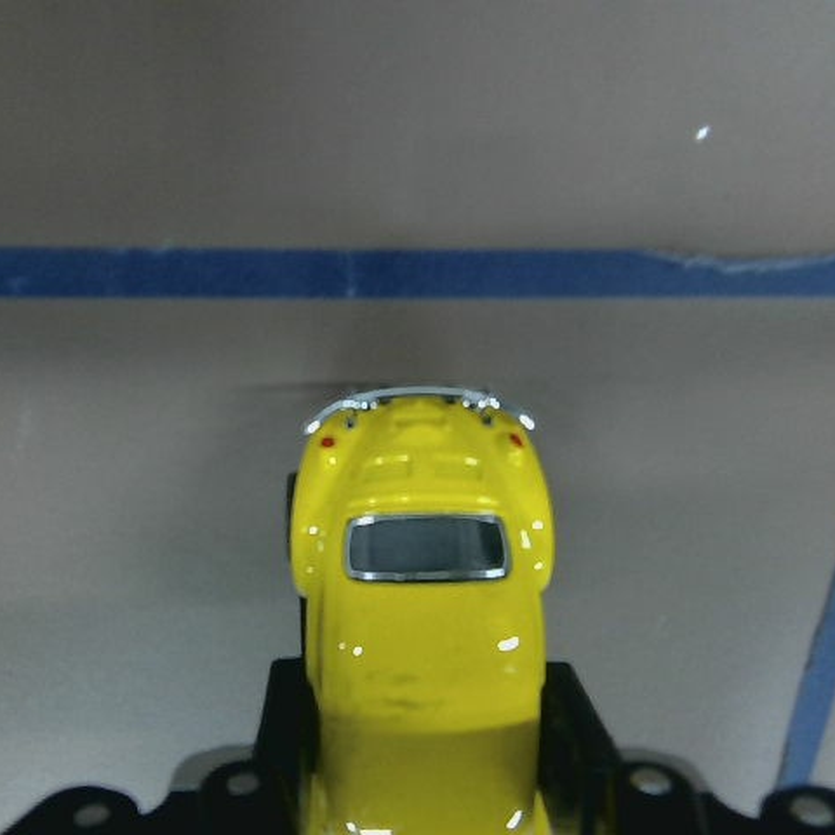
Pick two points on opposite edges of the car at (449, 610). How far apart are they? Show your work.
True span: about 4.2 cm
Endpoints: (303, 610), (541, 610)
Span in pixels = 541 - 303 = 238 px
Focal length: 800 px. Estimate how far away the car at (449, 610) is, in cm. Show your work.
Distance from the camera = focal length * true span / span in pixels = 800 * 4.2 / 238 = 14.1 cm
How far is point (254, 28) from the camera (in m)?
0.14
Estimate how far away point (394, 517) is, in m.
0.14
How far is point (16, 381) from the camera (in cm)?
17.2
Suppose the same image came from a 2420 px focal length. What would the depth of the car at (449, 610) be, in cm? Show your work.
Distance from the camera = focal length * true span / span in pixels = 2420 * 4.2 / 238 = 42.7 cm
